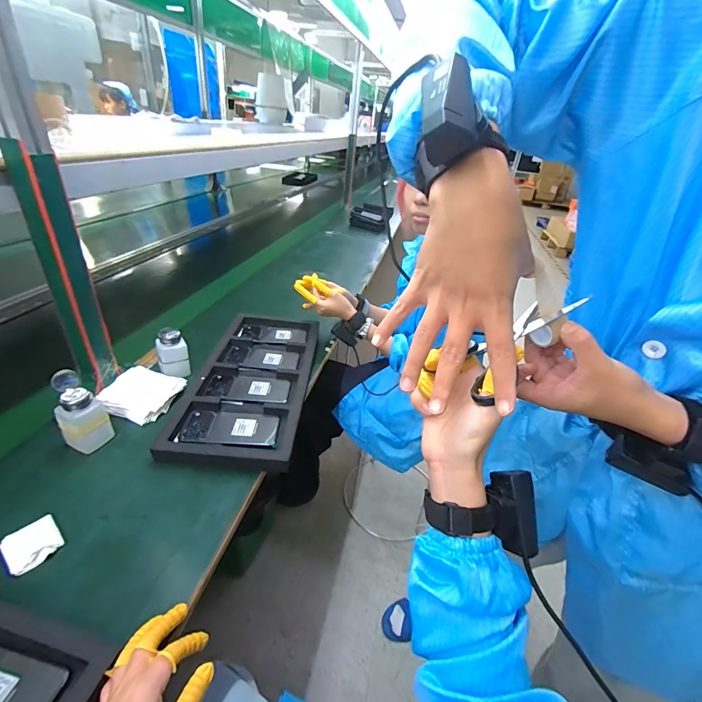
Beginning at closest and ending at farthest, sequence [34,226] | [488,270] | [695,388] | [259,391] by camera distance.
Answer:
1. [488,270]
2. [695,388]
3. [34,226]
4. [259,391]

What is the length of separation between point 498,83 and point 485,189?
0.099 metres

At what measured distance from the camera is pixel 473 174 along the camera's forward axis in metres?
0.265

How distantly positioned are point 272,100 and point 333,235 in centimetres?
117.2

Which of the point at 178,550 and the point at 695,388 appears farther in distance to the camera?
the point at 178,550

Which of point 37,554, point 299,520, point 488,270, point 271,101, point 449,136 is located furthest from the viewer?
point 271,101

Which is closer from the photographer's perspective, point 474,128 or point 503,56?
point 474,128

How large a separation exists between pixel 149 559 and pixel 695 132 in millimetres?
737

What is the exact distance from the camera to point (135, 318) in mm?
1375

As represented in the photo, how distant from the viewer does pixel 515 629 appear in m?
0.299

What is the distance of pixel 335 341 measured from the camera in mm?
954

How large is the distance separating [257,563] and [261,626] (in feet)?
0.559

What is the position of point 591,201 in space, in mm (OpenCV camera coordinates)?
(270, -168, 412)

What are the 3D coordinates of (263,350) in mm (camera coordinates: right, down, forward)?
(-205, -1, 859)

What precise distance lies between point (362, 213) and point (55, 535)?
1.796 metres

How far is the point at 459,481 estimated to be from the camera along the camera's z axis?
32.1 cm

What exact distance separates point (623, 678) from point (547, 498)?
26.3cm

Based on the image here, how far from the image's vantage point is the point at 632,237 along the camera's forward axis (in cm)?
38.0

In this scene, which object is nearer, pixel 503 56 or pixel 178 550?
pixel 503 56

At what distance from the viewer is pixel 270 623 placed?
1.003 m

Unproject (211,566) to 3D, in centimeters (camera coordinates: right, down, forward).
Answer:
(-18.0, 27.8, 47.5)

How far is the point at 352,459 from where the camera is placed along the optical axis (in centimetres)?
149.4

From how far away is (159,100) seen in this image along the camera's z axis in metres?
2.153
